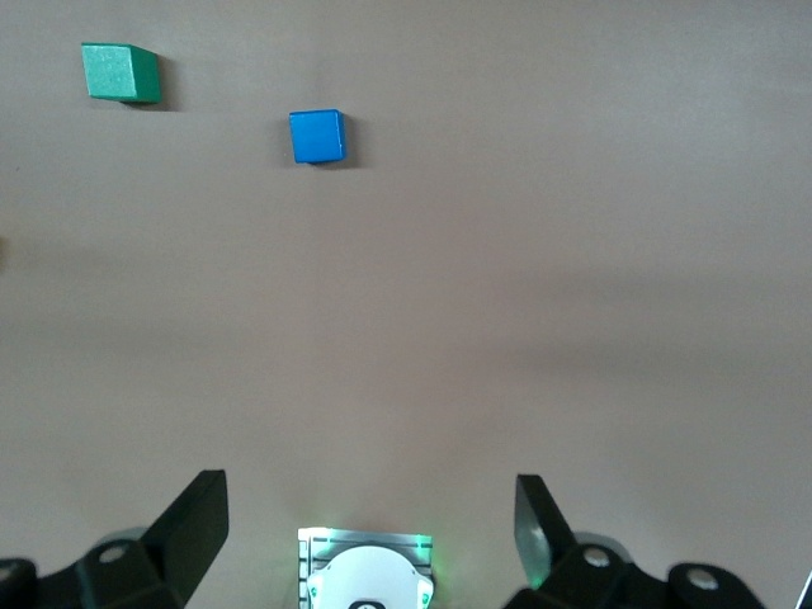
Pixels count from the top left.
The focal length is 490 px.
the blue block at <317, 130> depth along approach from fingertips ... 36.3 cm.
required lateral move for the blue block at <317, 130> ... Left.
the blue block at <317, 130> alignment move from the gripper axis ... 7.9 cm left; 20.0 cm up.
